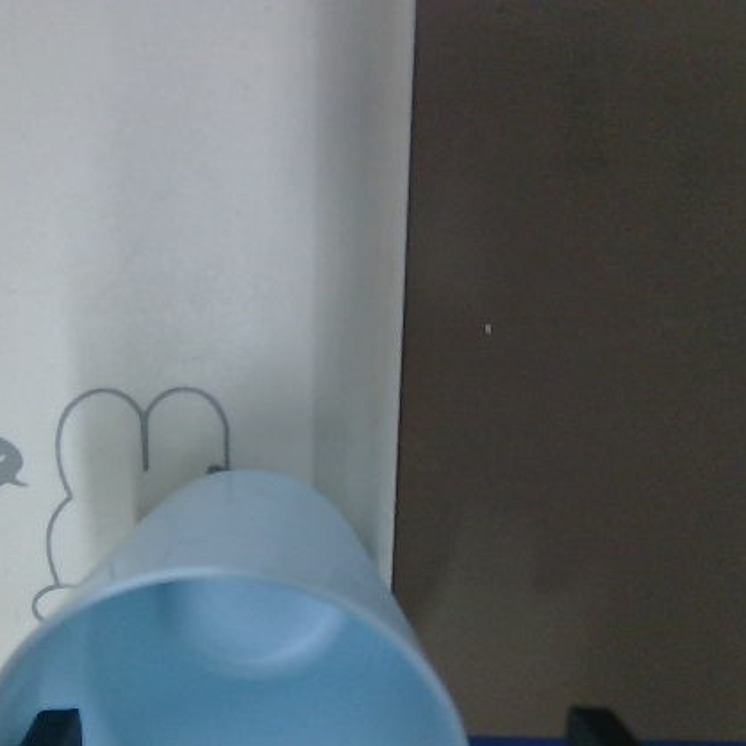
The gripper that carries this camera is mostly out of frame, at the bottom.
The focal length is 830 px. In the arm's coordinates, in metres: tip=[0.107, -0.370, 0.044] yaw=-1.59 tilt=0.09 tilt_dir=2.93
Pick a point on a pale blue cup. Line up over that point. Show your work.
Pale blue cup: pixel (229, 696)
Going straight down, the gripper lands at: (323, 628)
Error right in the picture ~ -0.023 m
Error up in the picture ~ -0.012 m
Picture right, in the arm's axes = (cos(yaw), sin(yaw)) = (cos(-1.59), sin(-1.59)) = (-0.019, -1.000)
Picture up, in the arm's axes = (-sin(yaw), cos(yaw)) = (1.000, -0.019)
Move = error right * picture right + error up * picture up = -0.023 * (-0.019, -1.000) + (-0.012) * (1.000, -0.019) = (-0.012, 0.023) m
Goal = tip + move = (0.107, -0.370) + (-0.012, 0.023) = (0.095, -0.347) m
Length of the move = sqrt((-0.012)**2 + 0.023**2) = 0.026 m
Lined up already (within 0.02 m)? 0.026 >= 0.02, so no
